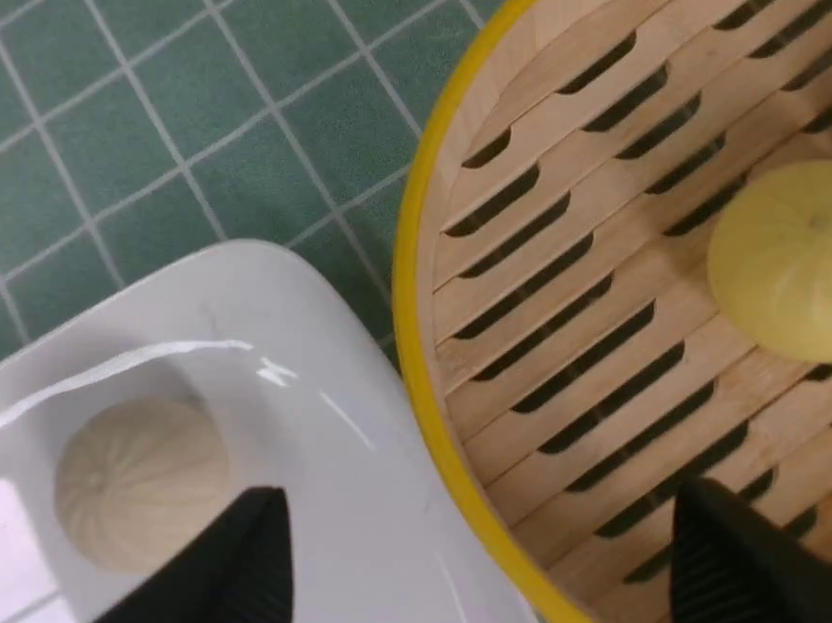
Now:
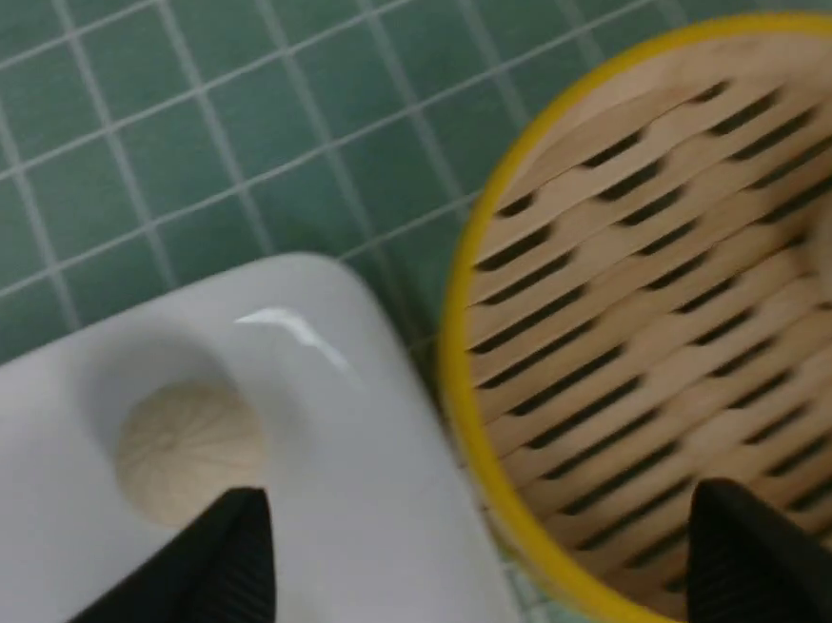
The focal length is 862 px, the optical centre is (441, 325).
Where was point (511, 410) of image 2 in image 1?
[517, 404]
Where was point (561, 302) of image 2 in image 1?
[561, 261]
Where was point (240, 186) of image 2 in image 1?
[181, 167]
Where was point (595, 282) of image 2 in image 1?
[600, 234]
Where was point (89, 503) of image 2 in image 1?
[60, 540]
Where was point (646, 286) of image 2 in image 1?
[668, 231]
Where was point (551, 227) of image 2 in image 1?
[535, 172]
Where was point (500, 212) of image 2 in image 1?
[468, 162]
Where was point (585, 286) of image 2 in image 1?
[589, 240]
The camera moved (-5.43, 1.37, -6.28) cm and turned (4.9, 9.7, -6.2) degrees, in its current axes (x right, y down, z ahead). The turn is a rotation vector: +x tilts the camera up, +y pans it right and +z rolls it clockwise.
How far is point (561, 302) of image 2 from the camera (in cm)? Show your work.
Match in image 1: (561, 261)
Lens distortion: small
With the camera's turn undone = (561, 261) rotated by (-4.9, -9.7, 6.2) degrees = (417, 340)
Shift in x = 417 − 561 = -144 px
Pixels from centre = 417 − 441 = -24 px
Depth = (focal length × move right − pixels from centre × move ahead) / shift = (862 × (-5.43) − (-24) × (-6.28)) / (-144) = (-4680.66 − 150.72) / (-144) = -4831.38 / (-144) = 33.6 cm
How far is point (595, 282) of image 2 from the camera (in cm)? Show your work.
Match in image 1: (600, 234)
Lens distortion: small
With the camera's turn undone = (600, 234) rotated by (-4.9, -9.7, 6.2) degrees = (457, 318)
Shift in x = 457 − 595 = -138 px
Pixels from centre = 457 − 441 = 16 px
Depth = (focal length × move right − pixels from centre × move ahead) / shift = (862 × (-5.43) − 16 × (-6.28)) / (-138) = (-4680.66 − (-100.48)) / (-138) = -4580.18 / (-138) = 33.2 cm
